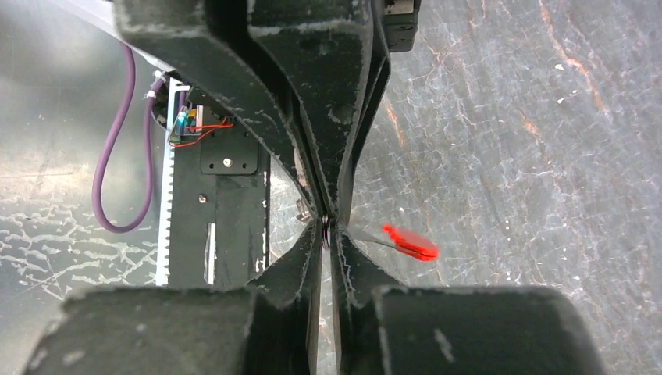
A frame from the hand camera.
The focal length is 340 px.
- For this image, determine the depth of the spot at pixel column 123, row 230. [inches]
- The camera sees the spot at pixel column 123, row 230 at a depth of 15.5 in.
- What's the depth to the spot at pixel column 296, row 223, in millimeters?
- The spot at pixel column 296, row 223 appears at a camera distance of 408 mm.
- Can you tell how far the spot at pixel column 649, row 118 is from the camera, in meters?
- The spot at pixel column 649, row 118 is at a depth of 0.435 m.
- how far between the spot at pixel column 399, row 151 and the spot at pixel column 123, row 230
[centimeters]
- distance from the spot at pixel column 399, row 151 to the spot at pixel column 123, row 230 is roughly 34.4 cm
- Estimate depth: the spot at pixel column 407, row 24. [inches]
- The spot at pixel column 407, row 24 lies at roughly 4.2 in from the camera.
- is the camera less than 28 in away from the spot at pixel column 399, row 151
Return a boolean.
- true
